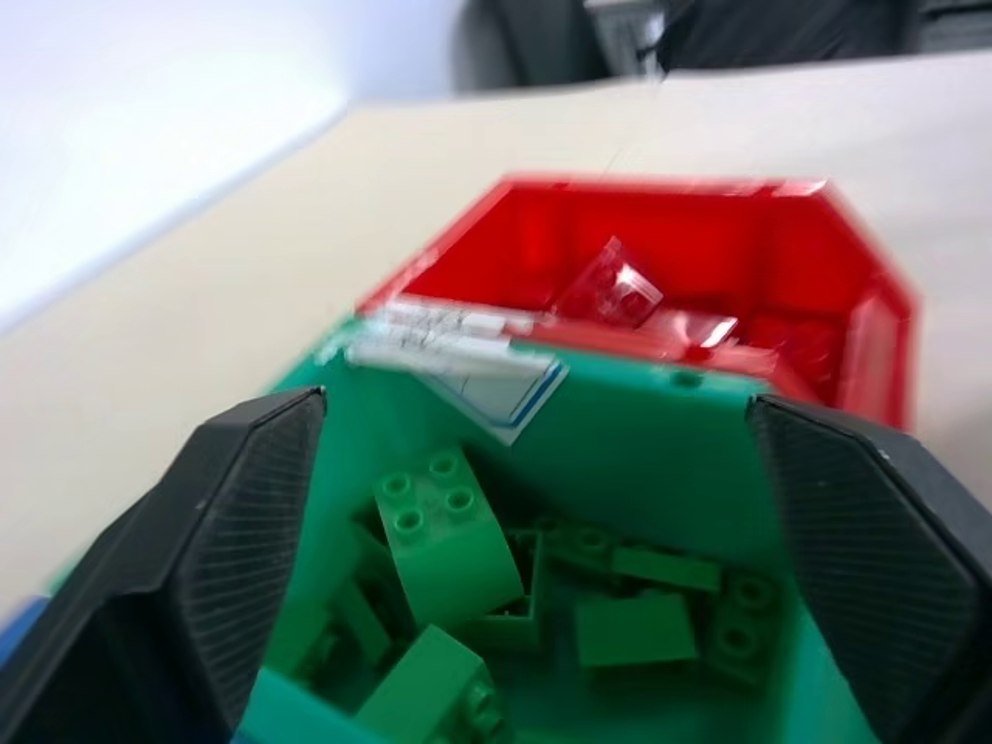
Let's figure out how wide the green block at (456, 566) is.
around 0.033 metres

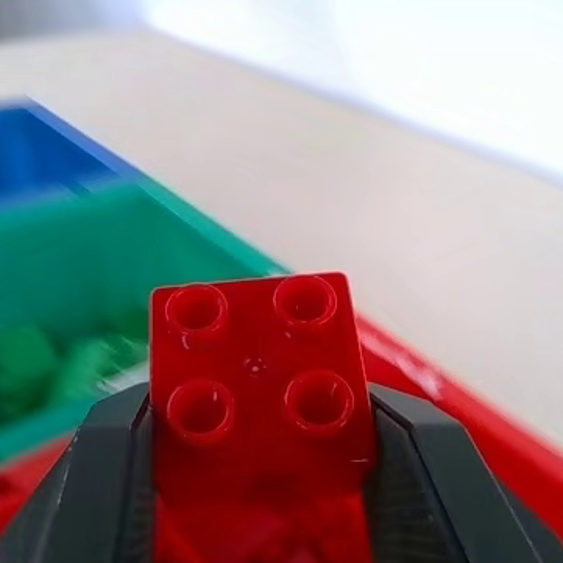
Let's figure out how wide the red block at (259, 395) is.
around 0.030 metres

